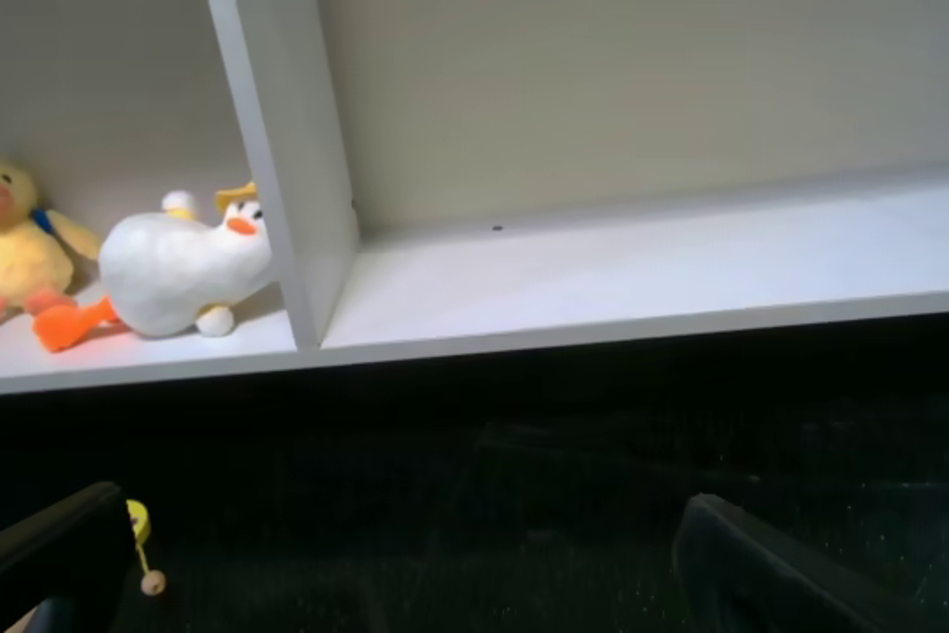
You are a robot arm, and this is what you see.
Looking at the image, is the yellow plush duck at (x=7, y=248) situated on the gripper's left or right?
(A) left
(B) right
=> A
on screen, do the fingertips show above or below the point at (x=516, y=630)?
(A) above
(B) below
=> A
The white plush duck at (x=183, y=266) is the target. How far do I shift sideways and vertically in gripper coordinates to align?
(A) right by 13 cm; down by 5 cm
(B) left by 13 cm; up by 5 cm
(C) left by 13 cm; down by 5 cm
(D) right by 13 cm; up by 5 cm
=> C
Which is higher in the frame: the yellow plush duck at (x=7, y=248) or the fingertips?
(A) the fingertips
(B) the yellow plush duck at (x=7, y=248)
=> B
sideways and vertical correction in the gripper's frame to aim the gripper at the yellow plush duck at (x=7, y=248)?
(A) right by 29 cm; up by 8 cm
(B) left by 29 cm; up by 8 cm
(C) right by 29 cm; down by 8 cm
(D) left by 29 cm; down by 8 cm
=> D
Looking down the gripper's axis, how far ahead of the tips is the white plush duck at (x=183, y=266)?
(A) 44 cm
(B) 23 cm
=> B
